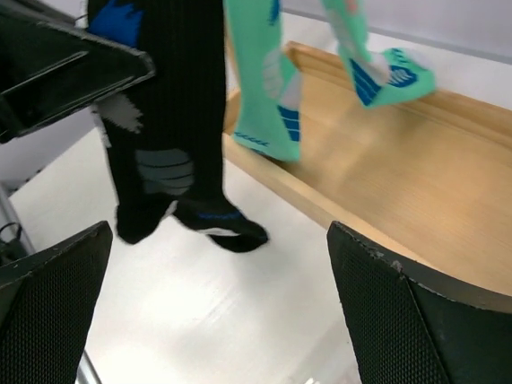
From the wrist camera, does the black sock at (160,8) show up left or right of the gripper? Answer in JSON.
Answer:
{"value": "left"}
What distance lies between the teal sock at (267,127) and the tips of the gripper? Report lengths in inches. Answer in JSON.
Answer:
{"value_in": 11.9}
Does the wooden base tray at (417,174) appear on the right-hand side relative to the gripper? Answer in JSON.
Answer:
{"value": true}
